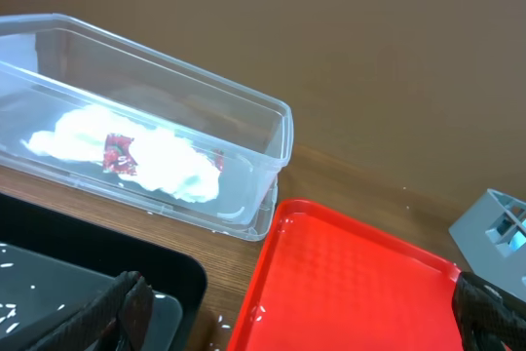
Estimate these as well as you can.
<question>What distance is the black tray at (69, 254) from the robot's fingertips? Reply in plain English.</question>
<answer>Distance from the fingertips to the black tray at (69, 254): 23.8 cm.</answer>
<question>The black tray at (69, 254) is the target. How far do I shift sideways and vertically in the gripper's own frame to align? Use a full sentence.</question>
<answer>It's 18.2 cm to the left and 9.2 cm down in the gripper's frame.</answer>
